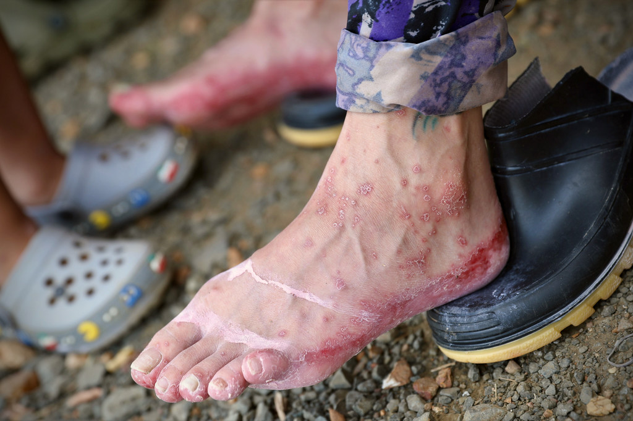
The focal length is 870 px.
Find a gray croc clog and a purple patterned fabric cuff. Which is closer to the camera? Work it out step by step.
Gray croc clog: pixel (118, 179), depth ≈ 78.7 cm
Purple patterned fabric cuff: pixel (426, 70), depth ≈ 47.5 cm
Depths: 47.5 < 78.7
Answer: purple patterned fabric cuff
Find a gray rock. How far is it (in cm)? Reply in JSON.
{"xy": [123, 403], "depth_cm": 61.5}
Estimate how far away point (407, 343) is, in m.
0.579
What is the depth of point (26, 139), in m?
0.766
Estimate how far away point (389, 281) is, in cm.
51.9
